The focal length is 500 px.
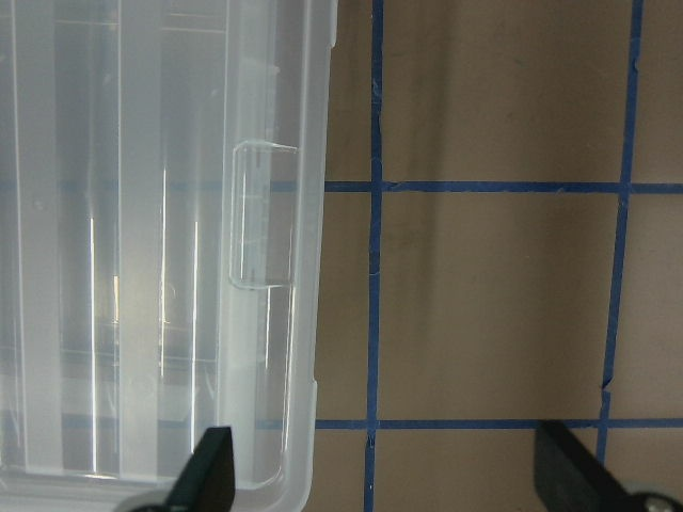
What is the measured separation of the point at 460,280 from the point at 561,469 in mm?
364

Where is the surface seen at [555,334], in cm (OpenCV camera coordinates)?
(21.1, 7.8, 49.4)

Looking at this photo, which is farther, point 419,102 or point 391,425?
point 391,425

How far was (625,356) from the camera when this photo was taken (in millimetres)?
498

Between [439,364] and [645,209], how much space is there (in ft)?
0.816

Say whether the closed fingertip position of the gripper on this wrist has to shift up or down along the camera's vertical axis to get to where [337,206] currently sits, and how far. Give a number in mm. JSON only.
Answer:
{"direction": "up", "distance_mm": 105}

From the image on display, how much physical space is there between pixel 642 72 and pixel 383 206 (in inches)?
10.63

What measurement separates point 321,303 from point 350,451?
158 millimetres

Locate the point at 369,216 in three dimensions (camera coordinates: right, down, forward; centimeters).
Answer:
(2.5, -3.8, 47.4)

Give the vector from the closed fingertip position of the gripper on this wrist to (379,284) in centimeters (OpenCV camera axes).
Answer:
(2.3, -3.0, 32.3)

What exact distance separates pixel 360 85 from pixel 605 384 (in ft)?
1.259

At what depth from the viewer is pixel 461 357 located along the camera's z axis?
0.496m

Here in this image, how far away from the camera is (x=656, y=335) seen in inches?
19.49

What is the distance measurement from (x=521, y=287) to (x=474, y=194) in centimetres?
10.3

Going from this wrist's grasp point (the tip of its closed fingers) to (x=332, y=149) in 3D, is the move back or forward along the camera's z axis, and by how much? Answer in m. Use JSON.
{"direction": "forward", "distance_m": 0.304}

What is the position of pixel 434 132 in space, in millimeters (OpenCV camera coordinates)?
(85, -115, 464)

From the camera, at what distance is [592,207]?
47.6 cm

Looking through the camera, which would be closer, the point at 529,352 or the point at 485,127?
the point at 485,127

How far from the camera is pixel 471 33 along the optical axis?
0.451 m

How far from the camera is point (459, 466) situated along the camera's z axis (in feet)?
1.683

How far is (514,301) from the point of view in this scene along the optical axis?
0.489 m

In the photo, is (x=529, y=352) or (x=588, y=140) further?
(x=529, y=352)

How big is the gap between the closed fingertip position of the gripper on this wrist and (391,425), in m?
0.365

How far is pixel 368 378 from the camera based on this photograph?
1.631 ft

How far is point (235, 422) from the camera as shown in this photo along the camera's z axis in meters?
0.369
